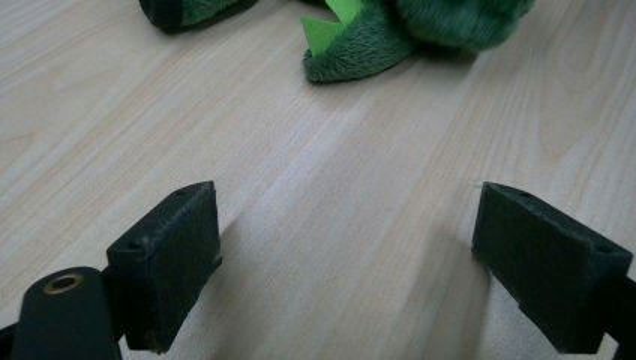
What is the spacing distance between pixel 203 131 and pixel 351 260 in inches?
2.89

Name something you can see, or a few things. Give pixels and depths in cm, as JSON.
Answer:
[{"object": "spiked plush", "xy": [360, 53], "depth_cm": 12.6}]

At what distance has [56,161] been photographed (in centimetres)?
11.8

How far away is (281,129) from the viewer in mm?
125

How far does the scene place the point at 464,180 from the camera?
0.377 ft

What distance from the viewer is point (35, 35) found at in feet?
0.490

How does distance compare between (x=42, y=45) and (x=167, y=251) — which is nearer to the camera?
(x=167, y=251)

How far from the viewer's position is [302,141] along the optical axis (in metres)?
0.122

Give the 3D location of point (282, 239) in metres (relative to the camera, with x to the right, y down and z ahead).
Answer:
(-0.011, 0.019, 0.105)

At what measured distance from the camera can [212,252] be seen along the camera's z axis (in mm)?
86

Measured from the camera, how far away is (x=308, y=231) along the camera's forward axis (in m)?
0.106

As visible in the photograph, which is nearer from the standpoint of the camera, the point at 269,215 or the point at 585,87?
the point at 269,215

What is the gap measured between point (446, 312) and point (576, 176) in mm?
72

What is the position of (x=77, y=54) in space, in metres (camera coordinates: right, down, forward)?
(-0.107, -0.056, 0.144)

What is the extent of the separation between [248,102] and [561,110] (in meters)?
0.126

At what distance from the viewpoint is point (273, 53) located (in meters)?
0.145

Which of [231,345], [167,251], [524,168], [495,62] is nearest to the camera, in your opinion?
[167,251]

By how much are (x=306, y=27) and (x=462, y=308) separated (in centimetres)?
11.1
